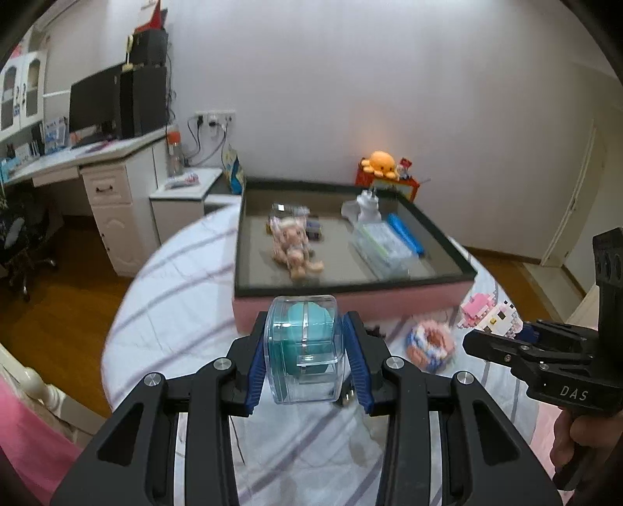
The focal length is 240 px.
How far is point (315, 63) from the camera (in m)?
0.956
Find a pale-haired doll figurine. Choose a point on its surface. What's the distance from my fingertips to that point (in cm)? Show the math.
Where the fingertips would meet: pixel (305, 318), depth ≈ 13.1 cm
Pale-haired doll figurine: pixel (291, 243), depth ≈ 27.2 cm
Ahead = object depth − fingertip depth = 27.2 − 13.1 = 14.1 cm
Right of the fingertips ≈ -1.6 cm
Down from the fingertips ≈ -4.9 cm
Total distance = √(ahead² + right² + down²) = √(14.1² + (-1.6)² + (-4.9)²) = 15.0 cm
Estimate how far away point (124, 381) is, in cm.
14.2
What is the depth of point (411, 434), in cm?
4.4
